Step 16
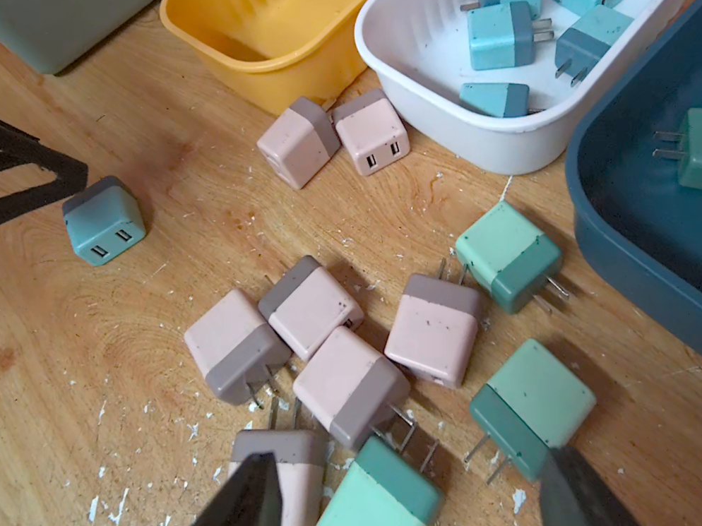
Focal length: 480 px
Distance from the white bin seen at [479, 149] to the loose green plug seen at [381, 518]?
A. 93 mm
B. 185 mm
B.
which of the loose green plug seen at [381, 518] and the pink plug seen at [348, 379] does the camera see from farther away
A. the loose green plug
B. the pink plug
B.
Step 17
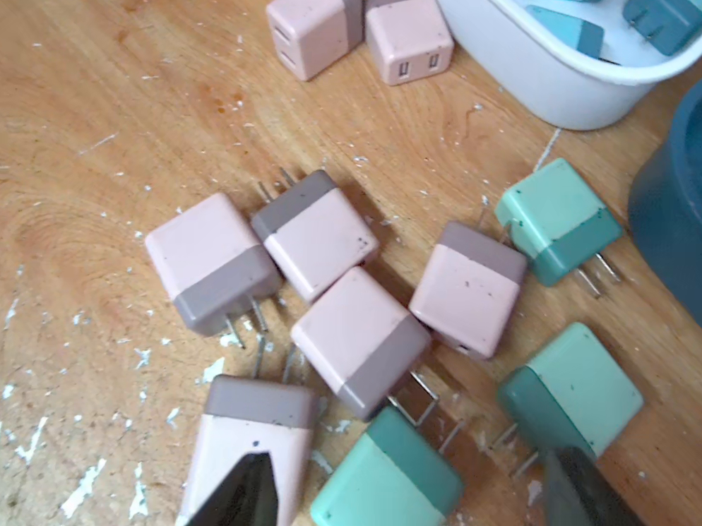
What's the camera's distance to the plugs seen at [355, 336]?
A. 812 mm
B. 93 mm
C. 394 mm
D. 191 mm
D.
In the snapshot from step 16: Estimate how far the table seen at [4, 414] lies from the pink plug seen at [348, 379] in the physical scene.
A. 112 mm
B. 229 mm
B.
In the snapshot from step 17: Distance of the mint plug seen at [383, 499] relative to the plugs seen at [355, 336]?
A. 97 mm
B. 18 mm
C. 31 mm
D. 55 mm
D.
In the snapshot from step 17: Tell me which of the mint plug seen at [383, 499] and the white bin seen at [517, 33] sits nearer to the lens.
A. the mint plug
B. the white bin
A.
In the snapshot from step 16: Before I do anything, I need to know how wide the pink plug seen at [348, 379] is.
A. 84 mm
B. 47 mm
B.
